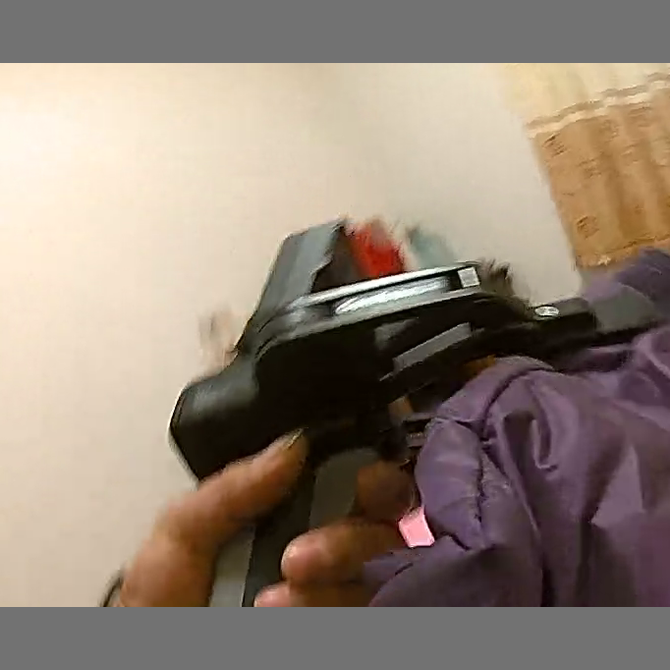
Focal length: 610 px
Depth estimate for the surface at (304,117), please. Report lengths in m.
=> 2.71
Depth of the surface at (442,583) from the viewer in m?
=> 0.09
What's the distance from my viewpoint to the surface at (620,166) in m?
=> 1.91
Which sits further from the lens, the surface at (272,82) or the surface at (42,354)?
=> surface at (272,82)
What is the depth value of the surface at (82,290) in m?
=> 1.89
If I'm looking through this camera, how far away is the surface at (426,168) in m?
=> 2.55
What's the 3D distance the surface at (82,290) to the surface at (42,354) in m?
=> 0.25
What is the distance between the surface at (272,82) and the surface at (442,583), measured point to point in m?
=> 2.87
